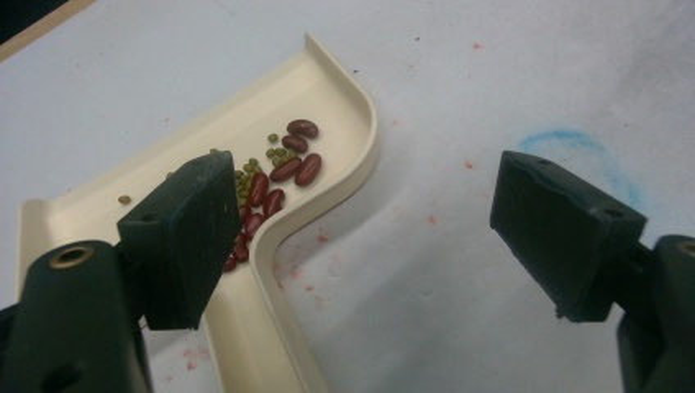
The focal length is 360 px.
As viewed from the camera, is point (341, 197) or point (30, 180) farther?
point (30, 180)

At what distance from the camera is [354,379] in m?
0.122

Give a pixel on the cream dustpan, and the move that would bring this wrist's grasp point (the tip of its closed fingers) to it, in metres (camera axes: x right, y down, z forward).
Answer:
[328,107], offset (-0.015, -0.042, 0.077)

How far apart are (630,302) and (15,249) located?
0.877 feet

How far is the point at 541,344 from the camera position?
0.113m

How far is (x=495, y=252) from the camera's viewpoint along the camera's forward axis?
130 millimetres

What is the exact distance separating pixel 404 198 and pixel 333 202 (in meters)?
0.030

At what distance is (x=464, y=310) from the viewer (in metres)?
0.124

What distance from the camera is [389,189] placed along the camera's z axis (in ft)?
0.505

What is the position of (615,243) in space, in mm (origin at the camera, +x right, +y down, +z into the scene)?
(52, 9, 68)

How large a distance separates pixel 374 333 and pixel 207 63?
0.199 m

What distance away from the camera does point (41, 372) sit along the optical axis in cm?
4.7

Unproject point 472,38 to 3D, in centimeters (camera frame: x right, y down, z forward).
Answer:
(6.5, -8.3, 18.4)

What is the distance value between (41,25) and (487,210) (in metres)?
0.474

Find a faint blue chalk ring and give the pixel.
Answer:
(572, 144)

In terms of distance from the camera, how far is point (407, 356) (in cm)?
12.1

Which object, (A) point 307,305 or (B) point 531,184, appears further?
(A) point 307,305

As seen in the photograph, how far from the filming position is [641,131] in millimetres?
139

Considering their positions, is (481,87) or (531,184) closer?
(531,184)
